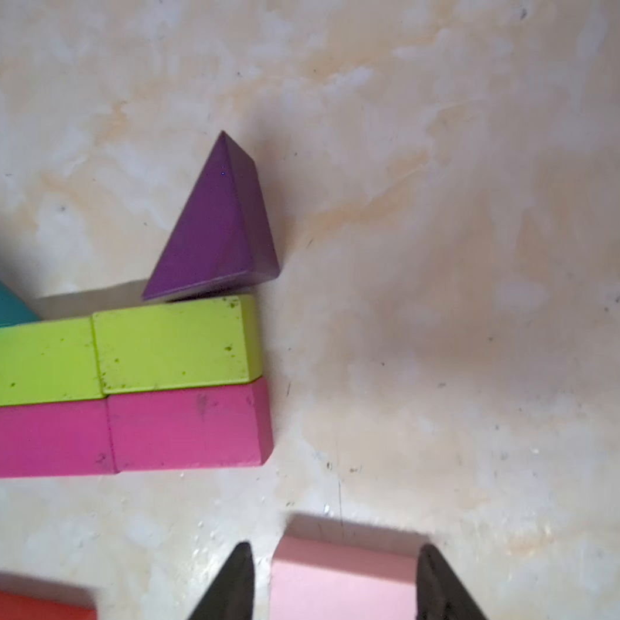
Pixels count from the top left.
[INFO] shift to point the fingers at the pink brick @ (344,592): 0.6 centimeters to the right, 5.1 centimeters down
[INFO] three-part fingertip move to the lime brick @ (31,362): 11.8 centimeters to the left, 1.3 centimeters up, 7.3 centimeters forward
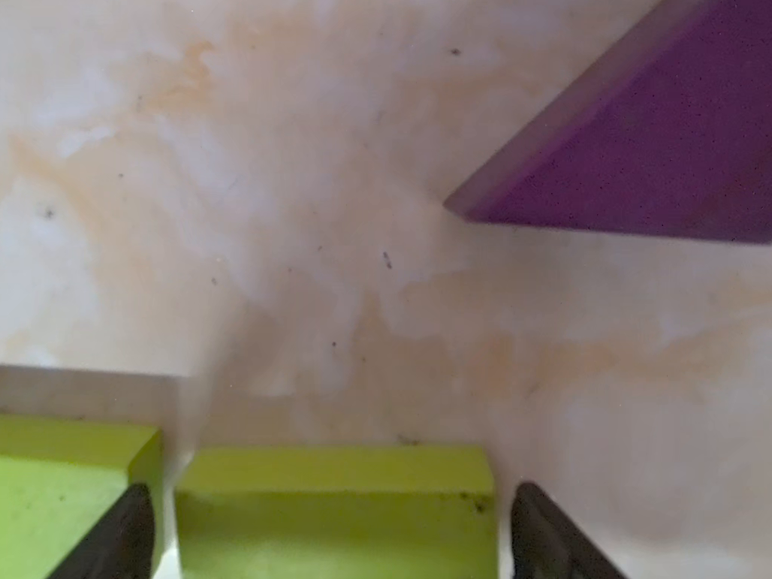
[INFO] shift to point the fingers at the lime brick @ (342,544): 0.3 centimeters to the right, 0.1 centimeters down
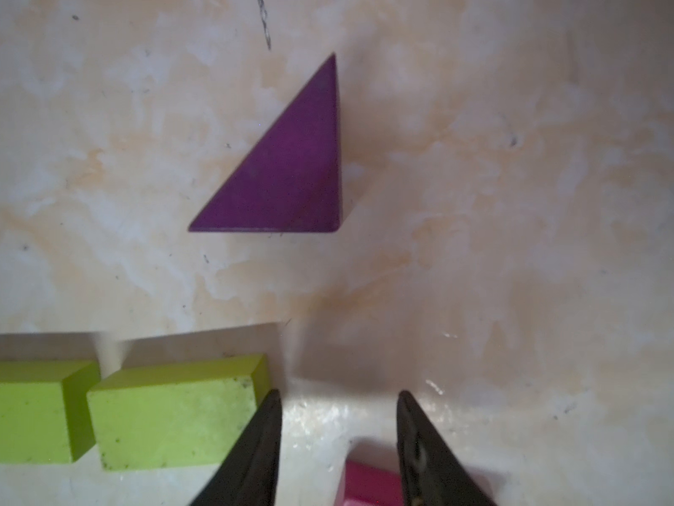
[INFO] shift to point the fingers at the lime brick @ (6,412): 11.5 centimeters to the left, 0.4 centimeters down
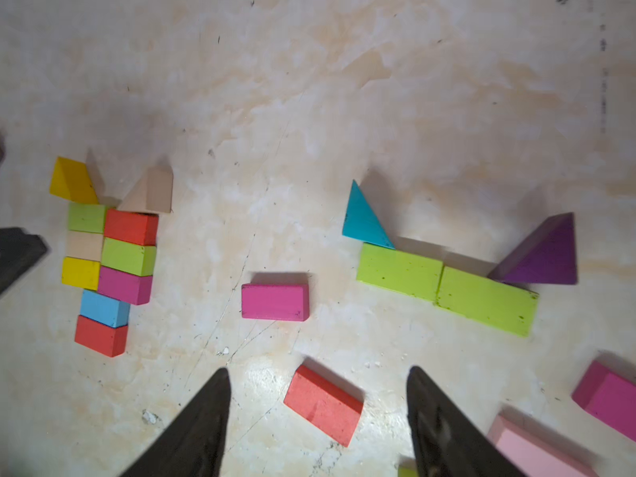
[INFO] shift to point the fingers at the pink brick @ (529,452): 14.0 centimeters to the right, 11.1 centimeters down
